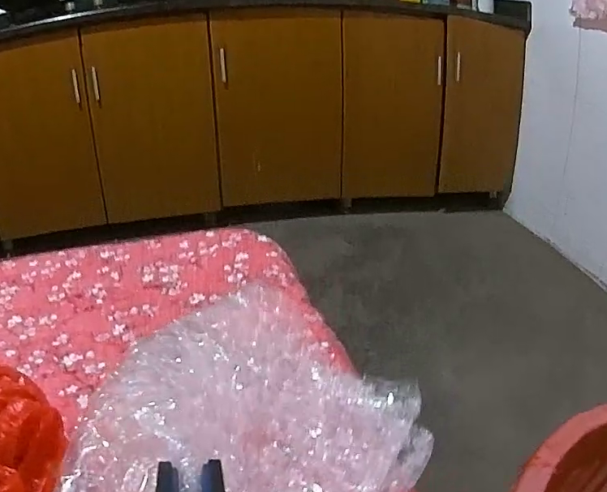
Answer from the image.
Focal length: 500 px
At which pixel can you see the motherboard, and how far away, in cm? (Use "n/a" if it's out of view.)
n/a

